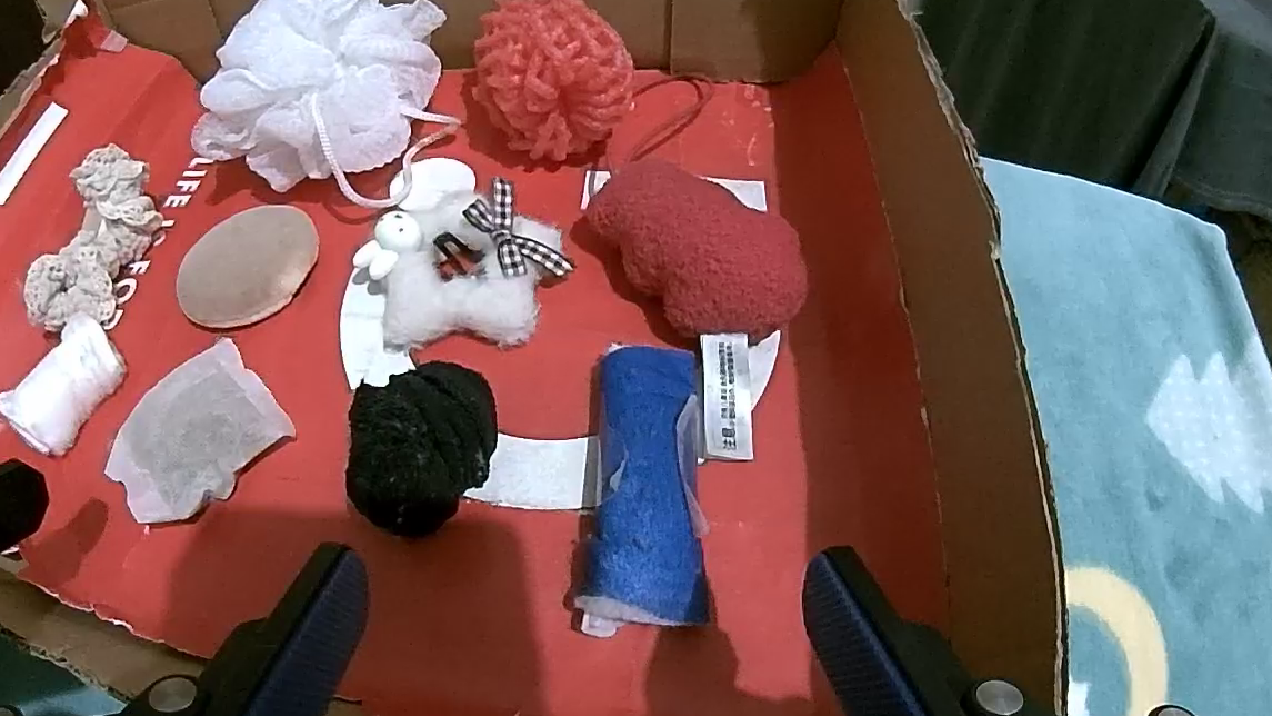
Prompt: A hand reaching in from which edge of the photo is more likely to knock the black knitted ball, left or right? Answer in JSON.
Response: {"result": "left"}

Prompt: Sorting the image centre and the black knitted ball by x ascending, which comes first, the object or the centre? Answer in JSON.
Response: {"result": "the object"}

